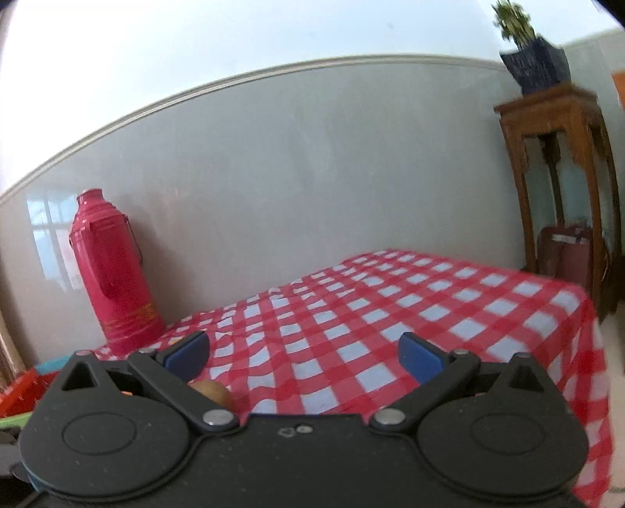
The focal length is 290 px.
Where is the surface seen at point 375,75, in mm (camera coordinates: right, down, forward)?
(204, -552, 699)

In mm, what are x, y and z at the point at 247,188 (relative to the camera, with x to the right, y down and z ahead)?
(-141, -183, 675)

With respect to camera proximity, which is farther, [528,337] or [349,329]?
[349,329]

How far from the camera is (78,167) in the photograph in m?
0.575

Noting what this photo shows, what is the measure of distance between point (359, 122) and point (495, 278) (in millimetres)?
553

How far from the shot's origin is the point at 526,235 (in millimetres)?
741

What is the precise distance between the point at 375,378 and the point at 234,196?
1.817 ft

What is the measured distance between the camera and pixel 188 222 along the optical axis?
2.153ft

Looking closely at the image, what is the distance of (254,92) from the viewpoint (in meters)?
0.647

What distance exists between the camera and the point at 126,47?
1.847 ft

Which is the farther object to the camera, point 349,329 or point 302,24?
point 302,24

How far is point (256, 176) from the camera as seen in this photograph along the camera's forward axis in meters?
0.675

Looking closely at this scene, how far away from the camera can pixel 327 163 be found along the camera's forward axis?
0.703 metres

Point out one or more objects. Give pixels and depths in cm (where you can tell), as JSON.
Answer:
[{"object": "potted plant", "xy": [534, 67]}, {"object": "wooden stand", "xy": [579, 144]}, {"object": "brown fruit", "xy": [213, 391], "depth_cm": 24.2}]

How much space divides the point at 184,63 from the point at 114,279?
0.604 m

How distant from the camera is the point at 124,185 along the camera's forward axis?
2.005 feet

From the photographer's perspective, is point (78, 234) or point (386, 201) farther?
point (386, 201)

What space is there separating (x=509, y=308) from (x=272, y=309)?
1.302 ft
